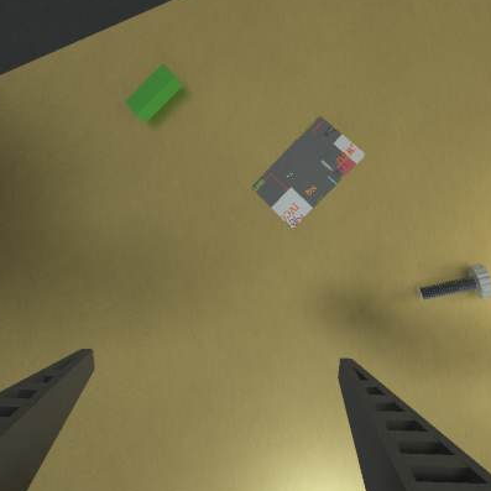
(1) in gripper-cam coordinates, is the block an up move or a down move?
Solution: I'd say up.
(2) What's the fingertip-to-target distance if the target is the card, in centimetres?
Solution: That's about 22.8 cm.
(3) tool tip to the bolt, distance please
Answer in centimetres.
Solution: My estimate: 21.4 cm.
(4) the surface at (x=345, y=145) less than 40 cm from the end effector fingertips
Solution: Yes.
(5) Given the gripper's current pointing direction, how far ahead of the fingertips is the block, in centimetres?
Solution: Roughly 27.7 cm.
